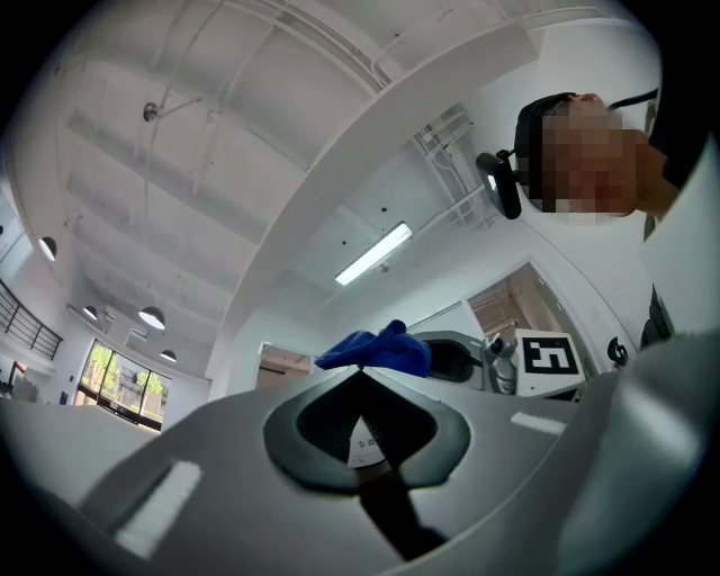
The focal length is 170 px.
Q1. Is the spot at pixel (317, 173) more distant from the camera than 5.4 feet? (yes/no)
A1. no

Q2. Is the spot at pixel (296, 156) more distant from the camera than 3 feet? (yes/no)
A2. yes

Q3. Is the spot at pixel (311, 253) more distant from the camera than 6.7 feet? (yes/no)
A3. yes

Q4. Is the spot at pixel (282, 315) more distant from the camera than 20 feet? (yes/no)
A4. no

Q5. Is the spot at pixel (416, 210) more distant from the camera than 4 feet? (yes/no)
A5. yes

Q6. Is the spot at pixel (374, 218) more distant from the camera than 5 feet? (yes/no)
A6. yes

